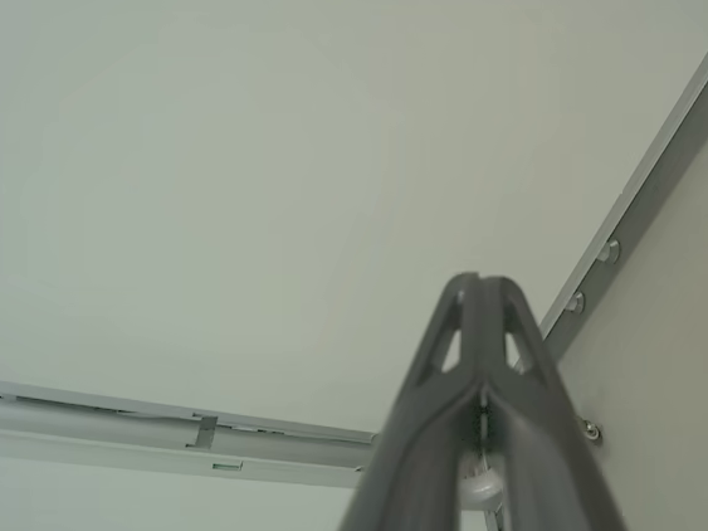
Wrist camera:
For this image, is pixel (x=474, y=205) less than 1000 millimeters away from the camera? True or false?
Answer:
true
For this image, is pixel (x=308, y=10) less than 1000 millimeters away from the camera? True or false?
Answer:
true
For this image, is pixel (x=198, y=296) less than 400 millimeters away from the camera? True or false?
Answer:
false
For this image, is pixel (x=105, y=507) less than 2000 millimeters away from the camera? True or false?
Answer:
true
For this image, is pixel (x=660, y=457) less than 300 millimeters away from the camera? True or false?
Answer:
false
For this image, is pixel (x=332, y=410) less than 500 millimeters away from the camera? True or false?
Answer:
false
